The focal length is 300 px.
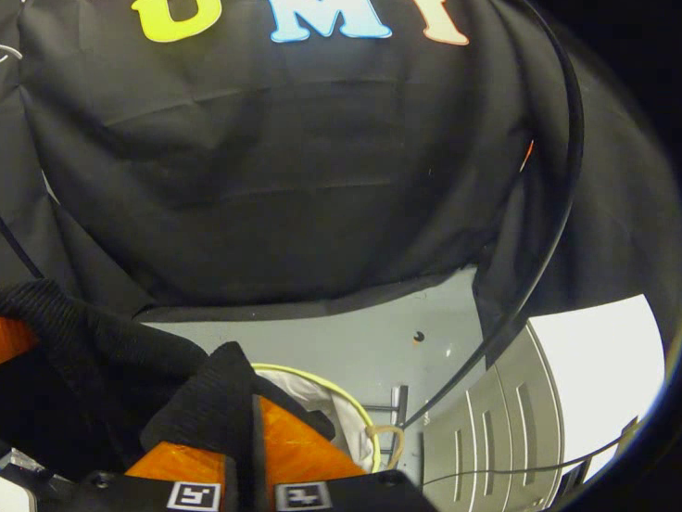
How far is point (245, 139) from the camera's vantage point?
2.313ft

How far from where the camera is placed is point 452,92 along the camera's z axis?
2.332ft

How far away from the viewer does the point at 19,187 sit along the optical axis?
48.4 centimetres

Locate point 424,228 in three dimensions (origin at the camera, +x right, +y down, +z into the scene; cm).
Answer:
(30.5, -11.0, 103.6)

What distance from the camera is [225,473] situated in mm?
65

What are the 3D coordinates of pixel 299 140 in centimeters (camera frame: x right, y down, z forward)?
(-9.0, -34.8, 73.8)

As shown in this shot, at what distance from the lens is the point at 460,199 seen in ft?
3.162

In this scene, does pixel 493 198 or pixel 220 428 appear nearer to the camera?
pixel 220 428

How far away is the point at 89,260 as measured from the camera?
760mm

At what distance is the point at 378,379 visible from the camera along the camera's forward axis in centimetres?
94.5

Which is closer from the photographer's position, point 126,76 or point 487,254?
point 126,76

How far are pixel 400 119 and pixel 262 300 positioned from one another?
85.0cm

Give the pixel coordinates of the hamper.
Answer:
(339, 408)

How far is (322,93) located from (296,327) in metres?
0.898

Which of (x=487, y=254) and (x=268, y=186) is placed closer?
(x=268, y=186)

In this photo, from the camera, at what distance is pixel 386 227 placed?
98.6cm

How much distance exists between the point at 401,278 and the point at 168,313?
37.20 inches

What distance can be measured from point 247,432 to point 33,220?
1048 mm
